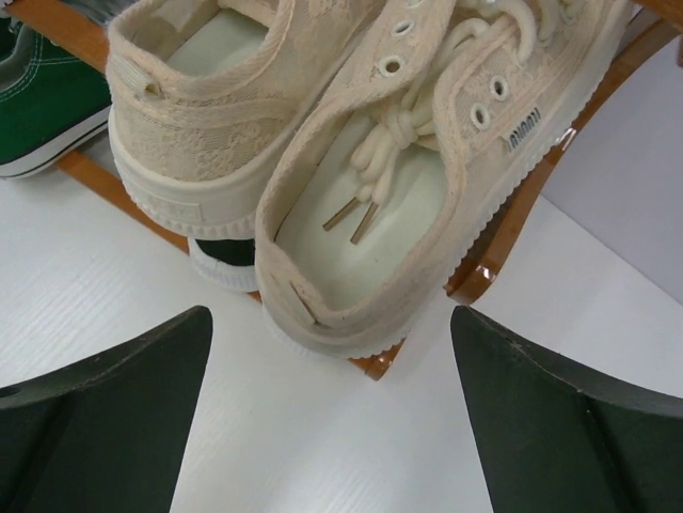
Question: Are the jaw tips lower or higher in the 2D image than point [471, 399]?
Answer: Higher.

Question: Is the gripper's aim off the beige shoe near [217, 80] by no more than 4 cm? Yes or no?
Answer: no

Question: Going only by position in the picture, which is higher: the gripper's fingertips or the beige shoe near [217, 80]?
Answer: The beige shoe near [217, 80].

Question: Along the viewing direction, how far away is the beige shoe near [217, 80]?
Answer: 14.1 cm.

